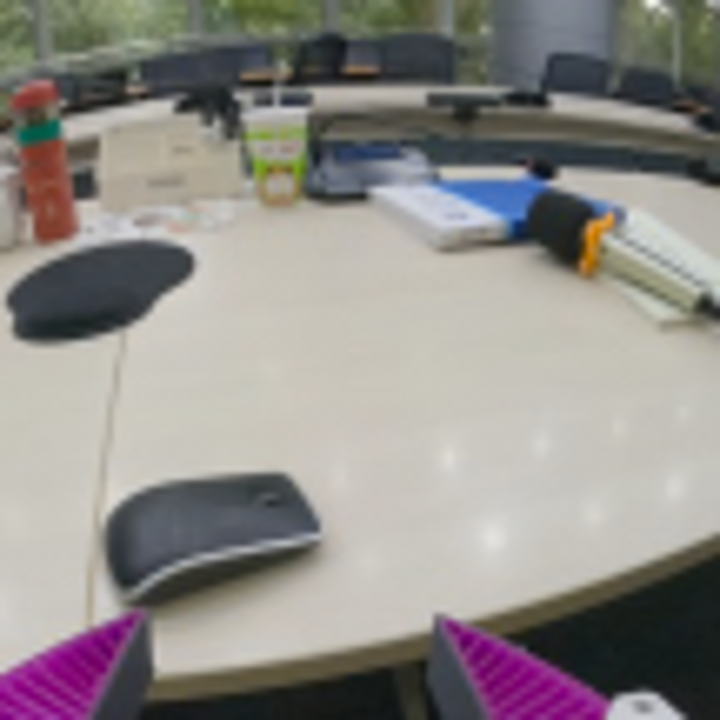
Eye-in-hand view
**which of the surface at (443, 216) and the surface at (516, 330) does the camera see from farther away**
surface at (443, 216)

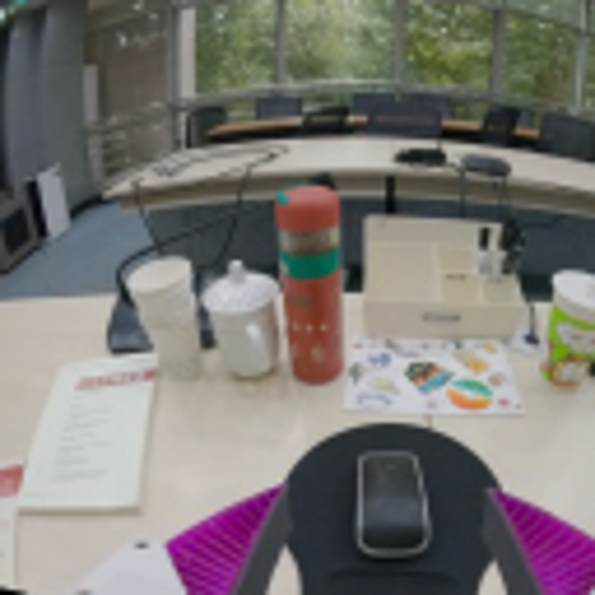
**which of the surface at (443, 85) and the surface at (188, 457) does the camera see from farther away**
surface at (443, 85)

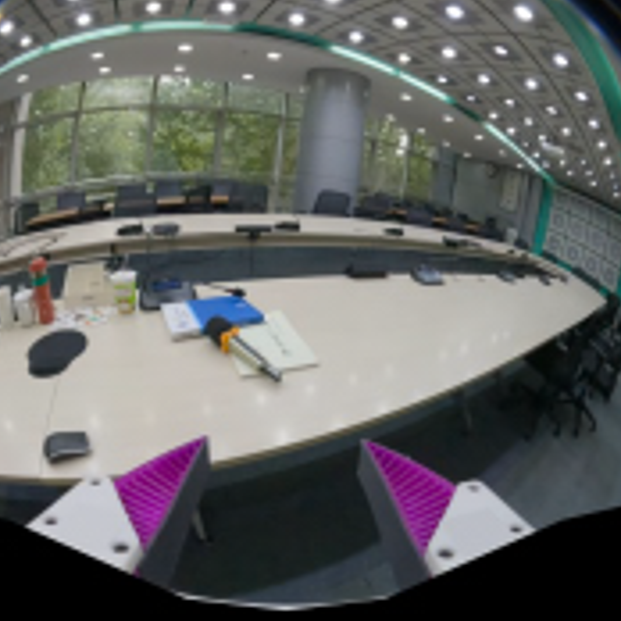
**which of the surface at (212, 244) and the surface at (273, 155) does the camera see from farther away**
surface at (273, 155)

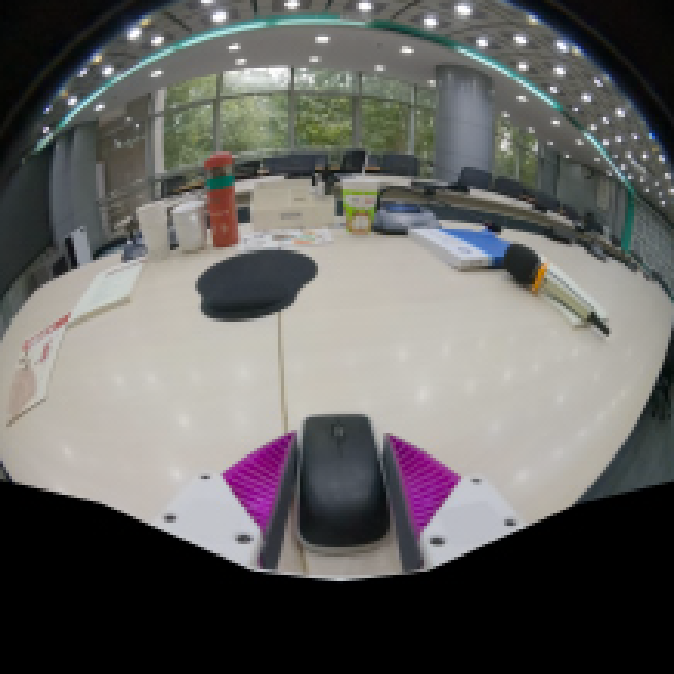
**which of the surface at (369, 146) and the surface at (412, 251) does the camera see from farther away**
surface at (369, 146)

